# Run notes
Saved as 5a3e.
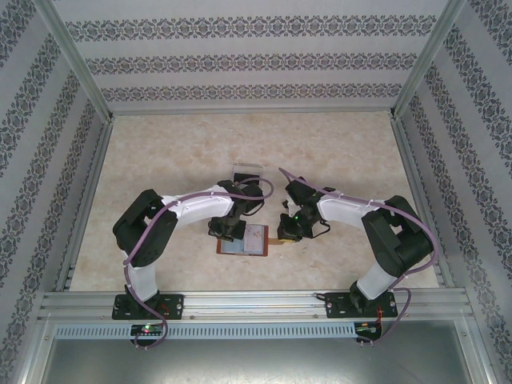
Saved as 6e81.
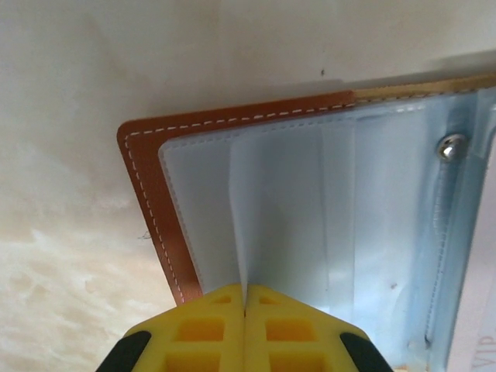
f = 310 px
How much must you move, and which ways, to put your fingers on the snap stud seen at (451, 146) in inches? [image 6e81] Move 1.9 in to the right, 1.9 in up and 0.0 in forward.
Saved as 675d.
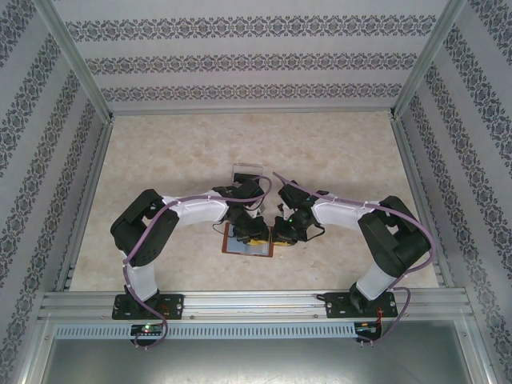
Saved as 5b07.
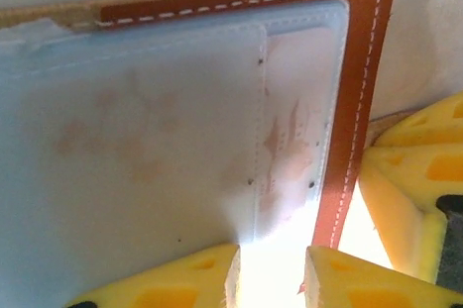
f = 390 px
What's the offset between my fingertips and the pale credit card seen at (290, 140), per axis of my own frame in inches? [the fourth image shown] 0.2 in to the right, 1.2 in up and 0.2 in forward, relative to the hand.
